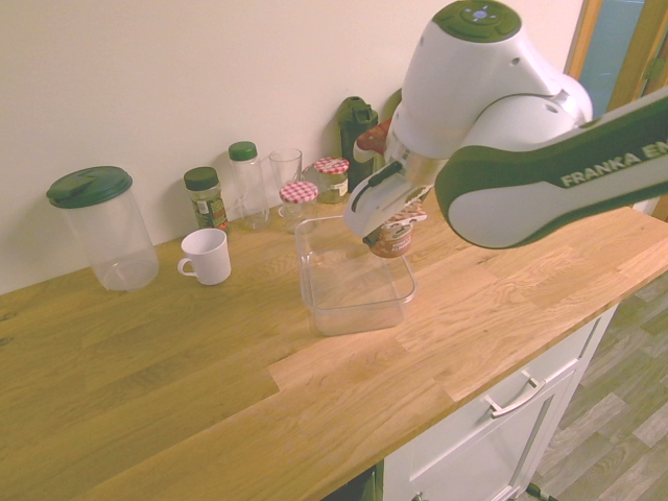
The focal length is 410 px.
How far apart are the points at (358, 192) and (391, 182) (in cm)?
4.7
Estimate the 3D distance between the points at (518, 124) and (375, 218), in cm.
20.1
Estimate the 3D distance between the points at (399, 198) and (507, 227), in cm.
19.3
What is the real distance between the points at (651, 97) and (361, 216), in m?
0.285
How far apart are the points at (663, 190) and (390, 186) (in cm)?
25.3
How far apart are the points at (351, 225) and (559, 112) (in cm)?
24.9
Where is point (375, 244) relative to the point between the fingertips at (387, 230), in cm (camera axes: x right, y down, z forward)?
-2.3, 2.3, -3.0
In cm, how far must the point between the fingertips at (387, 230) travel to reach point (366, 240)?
4.4
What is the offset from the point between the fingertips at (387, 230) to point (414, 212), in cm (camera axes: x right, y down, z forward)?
4.0, -2.6, -1.4
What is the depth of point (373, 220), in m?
0.497
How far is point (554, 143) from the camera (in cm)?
29.2
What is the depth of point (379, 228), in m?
0.565
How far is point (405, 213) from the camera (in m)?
0.648
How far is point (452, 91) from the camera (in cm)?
35.8
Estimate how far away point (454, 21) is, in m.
0.337
